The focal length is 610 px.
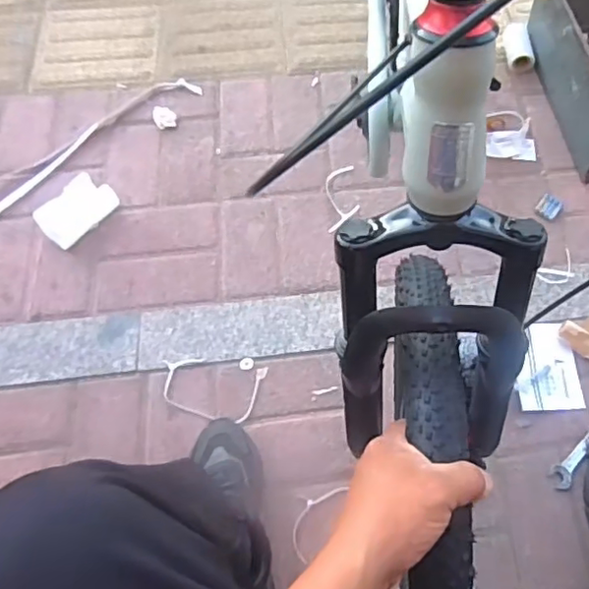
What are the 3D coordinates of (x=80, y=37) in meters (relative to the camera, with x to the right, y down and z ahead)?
(-0.418, -0.525, 1.334)

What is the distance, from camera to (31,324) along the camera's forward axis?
3.375 feet

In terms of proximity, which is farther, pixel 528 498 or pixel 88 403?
pixel 88 403

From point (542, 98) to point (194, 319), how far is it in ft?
2.563

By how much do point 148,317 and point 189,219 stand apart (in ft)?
0.612

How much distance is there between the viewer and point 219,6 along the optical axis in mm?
1318

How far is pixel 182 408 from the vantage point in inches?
37.09

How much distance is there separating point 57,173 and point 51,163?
0.101 feet

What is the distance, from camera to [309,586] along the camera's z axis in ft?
1.229

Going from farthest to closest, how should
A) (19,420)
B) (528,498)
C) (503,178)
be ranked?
(503,178) → (19,420) → (528,498)

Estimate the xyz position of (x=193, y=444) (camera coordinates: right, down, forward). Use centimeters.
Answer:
(-13.3, 21.4, 91.8)

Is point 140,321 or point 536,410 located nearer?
point 536,410

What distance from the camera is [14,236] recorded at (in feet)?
3.636

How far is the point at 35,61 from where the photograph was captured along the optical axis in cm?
131.9

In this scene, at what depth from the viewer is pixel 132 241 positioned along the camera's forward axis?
3.564 ft

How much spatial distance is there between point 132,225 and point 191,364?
0.278 meters

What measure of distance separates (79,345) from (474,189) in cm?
76.4

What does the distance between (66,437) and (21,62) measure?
787mm

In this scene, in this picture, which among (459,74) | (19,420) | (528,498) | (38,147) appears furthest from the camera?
(38,147)

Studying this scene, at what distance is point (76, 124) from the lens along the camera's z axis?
4.015 feet

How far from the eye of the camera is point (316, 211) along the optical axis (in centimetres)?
106.8

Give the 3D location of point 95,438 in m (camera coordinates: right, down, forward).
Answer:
(-0.265, 0.200, 0.928)

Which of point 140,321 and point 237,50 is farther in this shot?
point 237,50
